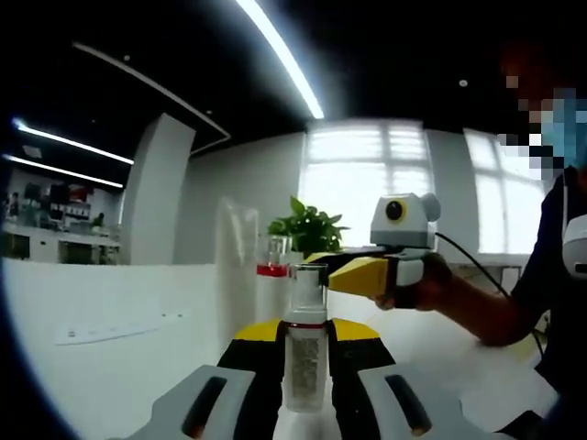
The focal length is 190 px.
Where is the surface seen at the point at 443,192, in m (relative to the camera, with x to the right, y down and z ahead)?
(1.730, -0.472, 1.905)

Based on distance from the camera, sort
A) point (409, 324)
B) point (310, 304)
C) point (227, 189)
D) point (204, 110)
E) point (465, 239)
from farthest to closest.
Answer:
point (227, 189)
point (204, 110)
point (465, 239)
point (409, 324)
point (310, 304)

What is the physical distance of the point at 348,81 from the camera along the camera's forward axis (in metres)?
1.841

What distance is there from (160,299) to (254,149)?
2.983 metres

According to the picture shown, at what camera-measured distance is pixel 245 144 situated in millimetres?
2980

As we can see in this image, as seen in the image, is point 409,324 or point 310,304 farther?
point 409,324

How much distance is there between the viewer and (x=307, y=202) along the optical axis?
2542mm

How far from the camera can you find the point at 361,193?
2323 mm

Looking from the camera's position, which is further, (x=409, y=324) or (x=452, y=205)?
(x=452, y=205)

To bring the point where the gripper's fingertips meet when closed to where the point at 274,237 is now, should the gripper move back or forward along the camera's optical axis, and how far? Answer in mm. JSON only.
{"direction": "forward", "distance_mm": 113}

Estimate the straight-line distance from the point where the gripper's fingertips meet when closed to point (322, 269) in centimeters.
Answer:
3.0

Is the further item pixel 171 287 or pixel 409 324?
pixel 171 287

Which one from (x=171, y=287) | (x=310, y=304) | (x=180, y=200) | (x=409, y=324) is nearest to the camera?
(x=310, y=304)

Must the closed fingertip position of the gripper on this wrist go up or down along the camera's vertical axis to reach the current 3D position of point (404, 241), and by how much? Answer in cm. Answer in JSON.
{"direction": "up", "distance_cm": 3.9}

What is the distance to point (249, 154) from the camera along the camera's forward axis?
9.590ft

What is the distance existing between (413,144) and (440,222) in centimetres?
110.2

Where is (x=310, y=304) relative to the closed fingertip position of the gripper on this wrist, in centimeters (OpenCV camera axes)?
(0.8, -0.3, -0.6)

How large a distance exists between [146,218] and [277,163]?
199.5cm

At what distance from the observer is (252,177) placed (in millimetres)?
2836

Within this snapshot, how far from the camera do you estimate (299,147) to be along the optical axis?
2.640 metres

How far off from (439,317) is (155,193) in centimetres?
285.2

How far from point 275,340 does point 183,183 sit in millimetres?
4285

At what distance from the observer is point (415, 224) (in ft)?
0.625

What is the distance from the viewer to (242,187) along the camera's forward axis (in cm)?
287.3

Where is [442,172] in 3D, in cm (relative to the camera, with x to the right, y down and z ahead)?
(177.3, -74.2, 192.1)

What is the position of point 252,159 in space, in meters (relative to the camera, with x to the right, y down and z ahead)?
(-0.796, -1.151, 2.882)

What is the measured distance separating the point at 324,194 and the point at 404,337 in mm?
2301
